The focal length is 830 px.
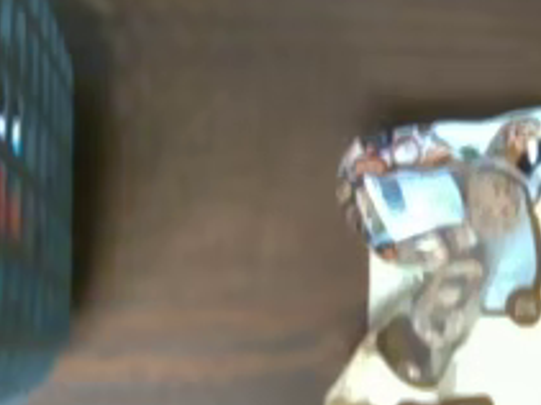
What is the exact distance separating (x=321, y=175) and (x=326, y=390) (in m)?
0.128

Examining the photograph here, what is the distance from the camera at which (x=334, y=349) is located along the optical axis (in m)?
0.486

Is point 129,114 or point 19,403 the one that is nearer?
point 19,403

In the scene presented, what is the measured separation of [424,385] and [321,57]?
0.700 feet

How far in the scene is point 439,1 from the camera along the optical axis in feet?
1.737

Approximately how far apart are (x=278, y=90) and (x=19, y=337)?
0.761 ft

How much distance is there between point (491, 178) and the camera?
0.469 meters

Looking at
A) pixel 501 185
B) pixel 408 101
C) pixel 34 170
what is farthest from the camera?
pixel 408 101

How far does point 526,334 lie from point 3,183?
30.2 centimetres

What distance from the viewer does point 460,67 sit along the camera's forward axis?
0.519 metres

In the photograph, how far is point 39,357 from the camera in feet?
1.345

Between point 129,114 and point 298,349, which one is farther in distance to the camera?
point 129,114

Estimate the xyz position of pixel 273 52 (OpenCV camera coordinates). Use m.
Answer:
(0.004, -0.095, 0.528)

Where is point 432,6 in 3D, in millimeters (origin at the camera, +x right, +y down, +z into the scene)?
(106, -128, 529)

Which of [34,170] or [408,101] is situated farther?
[408,101]

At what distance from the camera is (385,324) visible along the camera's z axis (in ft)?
1.486

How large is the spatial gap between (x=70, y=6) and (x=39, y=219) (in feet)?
0.637

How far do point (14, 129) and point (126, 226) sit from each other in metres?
0.169

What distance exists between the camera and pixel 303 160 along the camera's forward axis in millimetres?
512

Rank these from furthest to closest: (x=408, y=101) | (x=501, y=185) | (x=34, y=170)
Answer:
(x=408, y=101) > (x=501, y=185) > (x=34, y=170)

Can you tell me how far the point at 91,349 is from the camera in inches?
19.46

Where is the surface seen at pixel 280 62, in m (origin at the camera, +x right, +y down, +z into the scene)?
(0.008, -0.088, 0.526)

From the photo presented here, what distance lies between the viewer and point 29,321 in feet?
1.228
